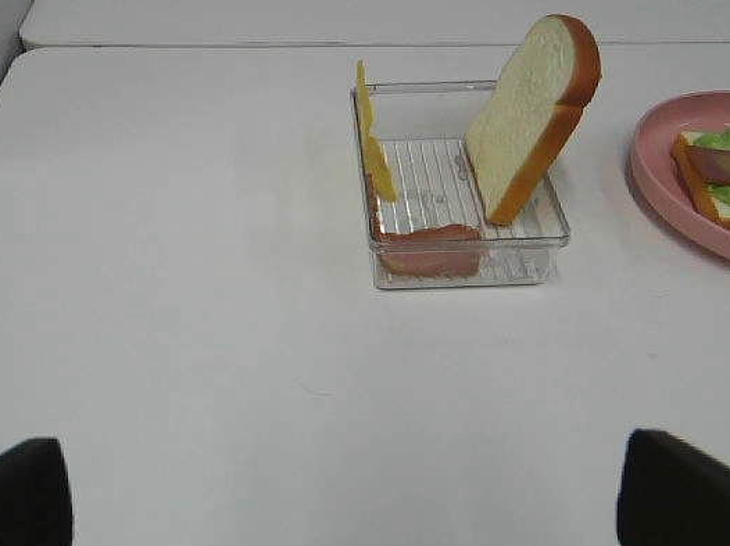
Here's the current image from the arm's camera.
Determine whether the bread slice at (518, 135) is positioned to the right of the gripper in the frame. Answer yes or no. Yes.
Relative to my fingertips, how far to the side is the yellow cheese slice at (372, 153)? Right 1.1 in.
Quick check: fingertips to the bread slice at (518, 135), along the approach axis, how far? Around 15.7 in.
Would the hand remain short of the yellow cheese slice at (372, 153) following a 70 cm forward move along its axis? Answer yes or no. No.
